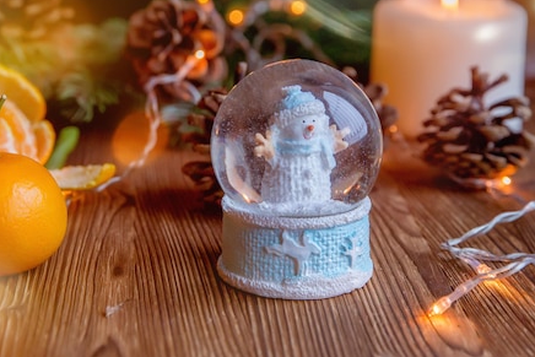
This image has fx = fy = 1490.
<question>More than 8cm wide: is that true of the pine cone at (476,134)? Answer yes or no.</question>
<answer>No</answer>
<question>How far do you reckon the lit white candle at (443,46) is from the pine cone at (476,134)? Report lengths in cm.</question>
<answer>About 8.0cm, straight-line.</answer>
